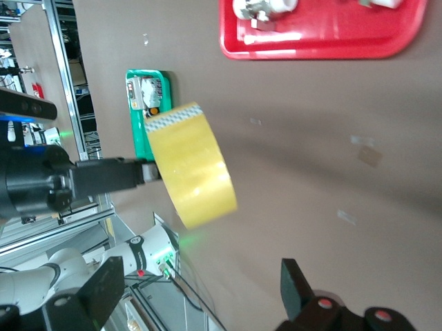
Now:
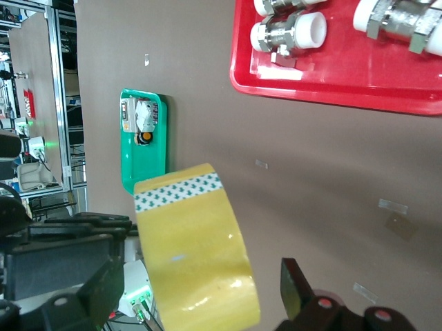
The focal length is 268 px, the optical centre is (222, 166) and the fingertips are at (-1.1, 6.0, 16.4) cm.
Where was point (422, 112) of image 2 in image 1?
[377, 56]
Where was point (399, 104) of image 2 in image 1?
[360, 52]
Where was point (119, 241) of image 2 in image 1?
[138, 166]
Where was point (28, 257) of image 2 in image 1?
[82, 171]
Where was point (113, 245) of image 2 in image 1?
[134, 168]
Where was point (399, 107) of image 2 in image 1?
[360, 54]
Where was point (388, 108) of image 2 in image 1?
[352, 57]
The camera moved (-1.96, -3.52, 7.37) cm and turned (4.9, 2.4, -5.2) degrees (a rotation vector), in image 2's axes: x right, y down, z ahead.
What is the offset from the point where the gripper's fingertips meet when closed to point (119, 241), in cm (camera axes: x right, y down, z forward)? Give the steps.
Same point in image 1: (138, 166)
Lens distortion: small
With the camera's turn undone = (138, 166) rotated by (-4.9, -2.4, 5.2) degrees = (125, 181)
Parallax in y = 181 − 241 = -60 px
Pixels from centre = 181 − 166 = 15 px
Depth = (focal length × move down − pixels from centre × move ahead) ÷ parallax = (268 × (-3.52) − 15 × 7.37) ÷ (-60) = (-943.36 − 110.55) ÷ (-60) = -1053.91 ÷ (-60) = 17.6 cm
Right of the camera = (x − centre x) × depth ÷ focal length = (119 − 222) × 17.6 ÷ 268 = -6.8 cm
Down from the camera = (y − centre y) × depth ÷ focal length = (241 − 166) × 17.6 ÷ 268 = 4.9 cm
From the fingertips = (right, down, depth) − fingertips = (-6.8, 4.9, 17.6) − (-1.1, 6.0, 16.4) = (-5.7, -1.1, 1.2) cm
Between the fingers? no
